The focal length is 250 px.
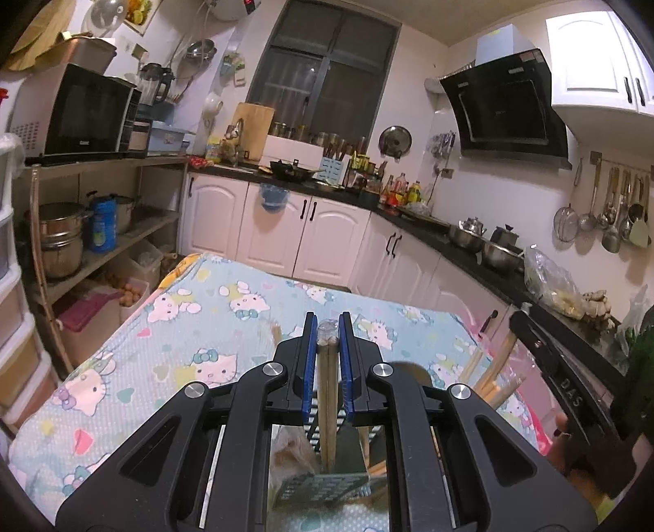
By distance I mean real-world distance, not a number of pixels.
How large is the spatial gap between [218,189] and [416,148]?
1.710m

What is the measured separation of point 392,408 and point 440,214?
1.930 metres

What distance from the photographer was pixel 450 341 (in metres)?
0.554

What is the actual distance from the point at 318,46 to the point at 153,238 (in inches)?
84.53

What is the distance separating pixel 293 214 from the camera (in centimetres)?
157.7

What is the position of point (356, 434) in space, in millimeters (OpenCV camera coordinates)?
(24, 141, 177)

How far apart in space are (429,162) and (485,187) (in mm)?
762

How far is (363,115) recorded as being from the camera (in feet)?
6.411

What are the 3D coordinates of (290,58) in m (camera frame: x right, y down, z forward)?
(-0.337, -1.894, 1.717)

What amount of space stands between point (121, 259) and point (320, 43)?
2360mm

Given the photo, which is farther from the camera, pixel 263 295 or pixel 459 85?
pixel 459 85

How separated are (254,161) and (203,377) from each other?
191.3cm

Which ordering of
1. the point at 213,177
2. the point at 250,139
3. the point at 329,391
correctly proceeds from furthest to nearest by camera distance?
the point at 250,139, the point at 213,177, the point at 329,391

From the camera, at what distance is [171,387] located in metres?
0.251

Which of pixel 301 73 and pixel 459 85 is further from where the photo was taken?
pixel 301 73

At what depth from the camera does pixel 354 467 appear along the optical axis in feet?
0.474

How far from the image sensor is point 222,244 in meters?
1.584

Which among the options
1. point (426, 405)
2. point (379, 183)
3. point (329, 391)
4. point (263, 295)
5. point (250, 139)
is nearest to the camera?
point (426, 405)

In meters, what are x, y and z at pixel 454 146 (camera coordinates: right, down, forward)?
(1.012, -0.941, 1.651)

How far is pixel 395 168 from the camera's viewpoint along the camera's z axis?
207.0cm

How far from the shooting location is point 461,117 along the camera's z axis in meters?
1.305

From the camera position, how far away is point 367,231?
1.664 meters

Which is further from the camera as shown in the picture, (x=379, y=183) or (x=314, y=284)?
(x=379, y=183)
